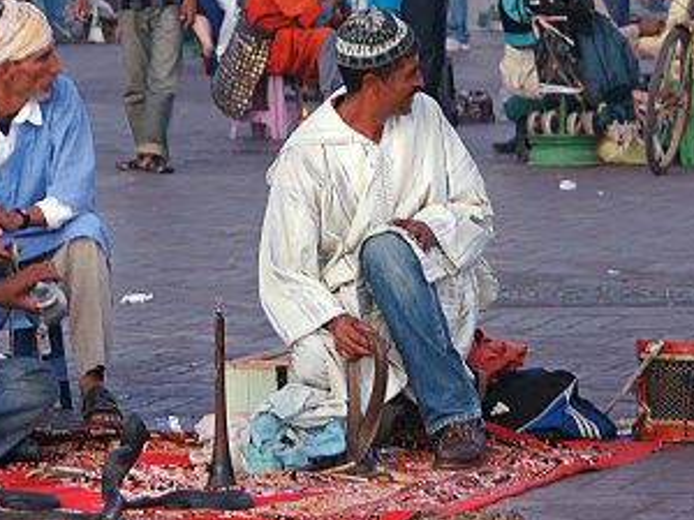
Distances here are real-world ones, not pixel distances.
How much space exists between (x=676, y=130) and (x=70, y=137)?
24.3 ft

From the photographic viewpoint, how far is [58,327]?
8771 millimetres

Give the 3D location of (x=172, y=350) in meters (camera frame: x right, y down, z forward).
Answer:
(-0.56, 0.29, 10.17)

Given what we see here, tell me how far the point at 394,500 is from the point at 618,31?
8828 mm

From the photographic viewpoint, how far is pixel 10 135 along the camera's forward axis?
8.91 metres

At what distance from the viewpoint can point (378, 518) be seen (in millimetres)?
7147

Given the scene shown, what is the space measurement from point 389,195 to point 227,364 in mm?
748

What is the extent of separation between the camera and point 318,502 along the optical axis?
7520 mm

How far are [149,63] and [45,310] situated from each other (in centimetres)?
780

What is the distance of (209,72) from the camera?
22.9m

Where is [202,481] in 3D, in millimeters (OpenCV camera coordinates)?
(-359, 552, 7853)

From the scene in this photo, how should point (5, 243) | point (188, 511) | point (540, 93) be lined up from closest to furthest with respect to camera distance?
point (188, 511) → point (5, 243) → point (540, 93)

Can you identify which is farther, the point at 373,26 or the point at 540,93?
the point at 540,93

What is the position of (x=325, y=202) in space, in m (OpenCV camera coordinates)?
(-0.06, -0.15, 8.20)

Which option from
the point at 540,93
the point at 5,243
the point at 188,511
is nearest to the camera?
the point at 188,511

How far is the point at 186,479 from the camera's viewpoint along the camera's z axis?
790cm

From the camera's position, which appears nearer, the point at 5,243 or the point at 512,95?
the point at 5,243

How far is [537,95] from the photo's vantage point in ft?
53.2

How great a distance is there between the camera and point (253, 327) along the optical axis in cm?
1068

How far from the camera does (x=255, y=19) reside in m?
17.3

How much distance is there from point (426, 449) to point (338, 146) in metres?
0.83

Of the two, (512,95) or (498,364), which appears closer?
(498,364)

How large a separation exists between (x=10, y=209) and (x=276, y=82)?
8.78 m
